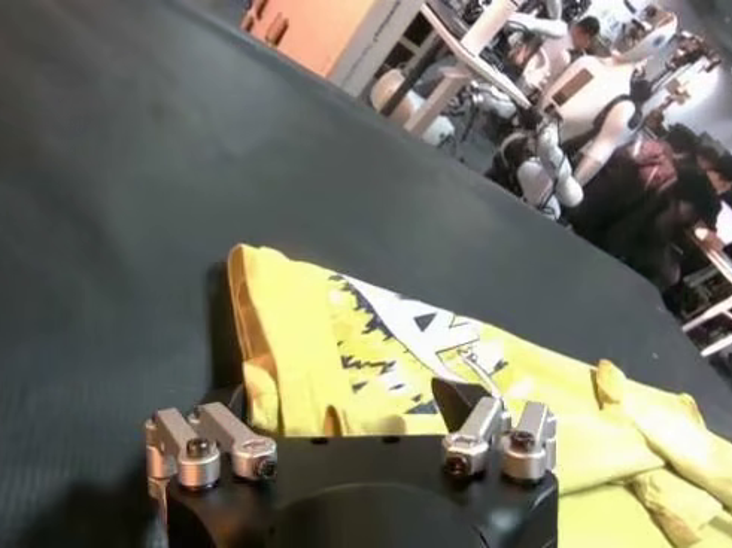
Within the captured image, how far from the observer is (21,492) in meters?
0.14

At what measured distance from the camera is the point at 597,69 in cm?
205.9

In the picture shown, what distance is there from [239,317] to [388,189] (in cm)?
26.7

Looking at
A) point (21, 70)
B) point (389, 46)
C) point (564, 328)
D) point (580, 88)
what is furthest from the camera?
point (580, 88)

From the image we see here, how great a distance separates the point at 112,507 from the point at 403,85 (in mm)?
2509

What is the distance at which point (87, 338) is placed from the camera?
18.8 cm

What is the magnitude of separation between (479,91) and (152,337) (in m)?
2.35

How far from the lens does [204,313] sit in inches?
9.31

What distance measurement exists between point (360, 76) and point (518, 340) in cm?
99.7

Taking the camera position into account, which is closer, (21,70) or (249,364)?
(249,364)

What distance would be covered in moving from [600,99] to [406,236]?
191.8cm

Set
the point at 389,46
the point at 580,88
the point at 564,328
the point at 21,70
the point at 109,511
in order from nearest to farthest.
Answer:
the point at 109,511 → the point at 21,70 → the point at 564,328 → the point at 389,46 → the point at 580,88

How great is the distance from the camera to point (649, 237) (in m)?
3.20

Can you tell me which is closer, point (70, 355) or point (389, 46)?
point (70, 355)

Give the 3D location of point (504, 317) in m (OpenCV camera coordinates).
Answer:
(0.126, 0.040, 0.462)

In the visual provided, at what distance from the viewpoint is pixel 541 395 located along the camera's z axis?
376mm

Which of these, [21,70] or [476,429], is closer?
[476,429]

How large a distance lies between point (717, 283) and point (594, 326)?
4.43 meters

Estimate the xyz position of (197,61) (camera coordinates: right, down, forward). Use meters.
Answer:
(-0.137, -0.172, 0.385)

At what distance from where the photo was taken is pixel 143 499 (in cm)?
16.7

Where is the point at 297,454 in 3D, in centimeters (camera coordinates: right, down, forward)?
(-2.4, 6.3, 16.8)

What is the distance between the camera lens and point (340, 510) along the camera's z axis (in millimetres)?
136

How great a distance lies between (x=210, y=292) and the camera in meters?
0.25
